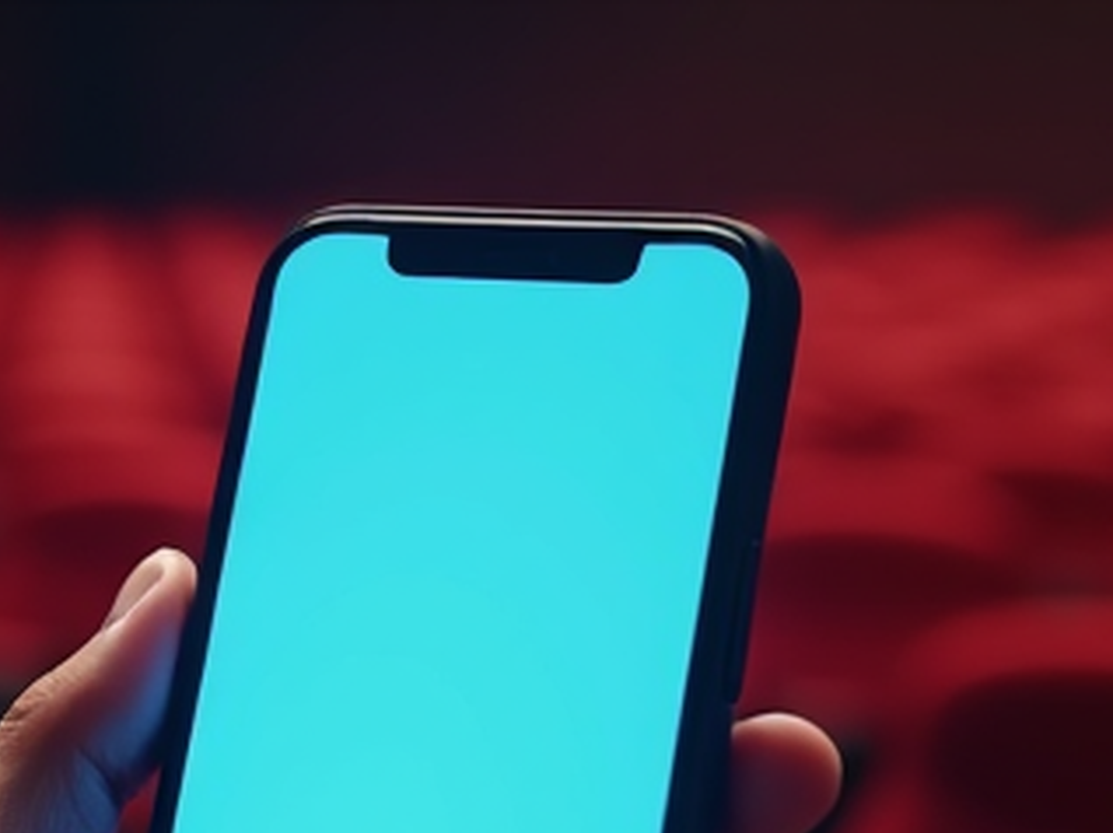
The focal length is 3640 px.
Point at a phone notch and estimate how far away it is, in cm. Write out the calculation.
Position in the image: (519, 253)
Endpoints: (386, 250), (638, 257)
Size in the image = √((638 - 386)² + (257 - 250)²) = 252 px
Actual size ≈ 3.0 cm
Depth = focal length × actual size / size in the image = 3640 × 3.0 / 252 = 43.3 cm
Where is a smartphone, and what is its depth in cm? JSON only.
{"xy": [428, 827], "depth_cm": 43.0}
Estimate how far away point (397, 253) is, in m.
0.441
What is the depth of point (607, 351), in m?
0.432
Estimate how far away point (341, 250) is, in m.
0.444
